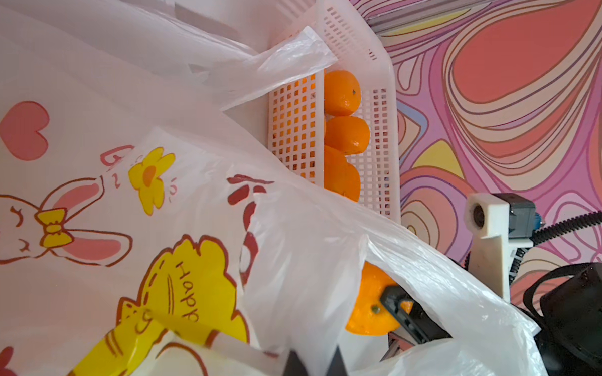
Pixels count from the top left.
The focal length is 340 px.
Query: Compare the depth of the surface at (453, 20) and the surface at (337, 19). Which is farther?
Result: The surface at (453, 20) is further.
Query: Find the depth of the surface at (585, 236). (Unit: centimetres)
Result: The camera is 61.8 cm from the surface at (585, 236).
Query: I'm wondering how far the surface at (425, 61) is from the surface at (337, 19). (Unit: centimetres)
Result: I get 42.1 cm.
Query: The surface at (198, 19) from the surface at (585, 236), distance (centimetres)?
Result: Roughly 73.6 cm.
